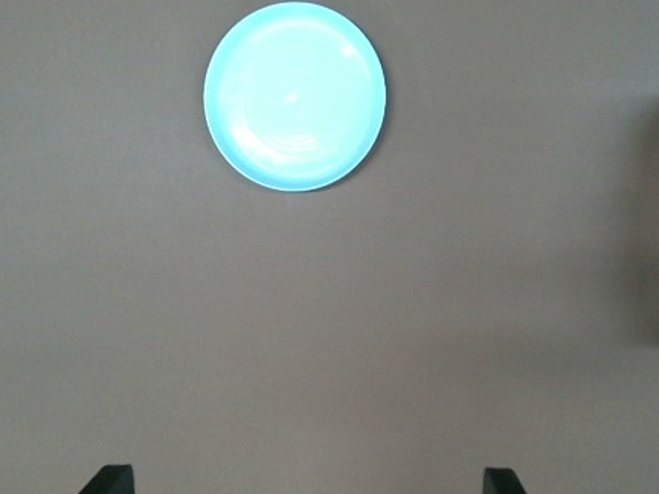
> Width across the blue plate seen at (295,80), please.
18.6 cm
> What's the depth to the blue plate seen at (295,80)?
60.5 cm
